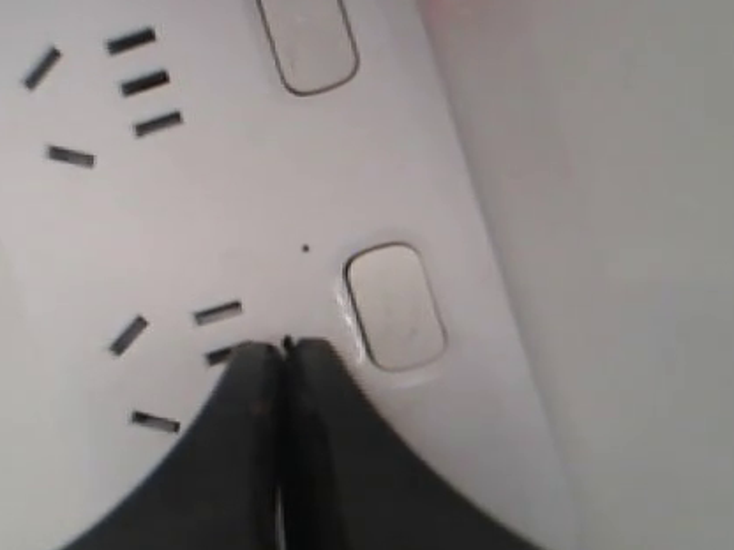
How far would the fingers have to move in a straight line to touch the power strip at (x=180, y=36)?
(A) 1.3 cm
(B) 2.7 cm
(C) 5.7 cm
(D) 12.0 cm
C
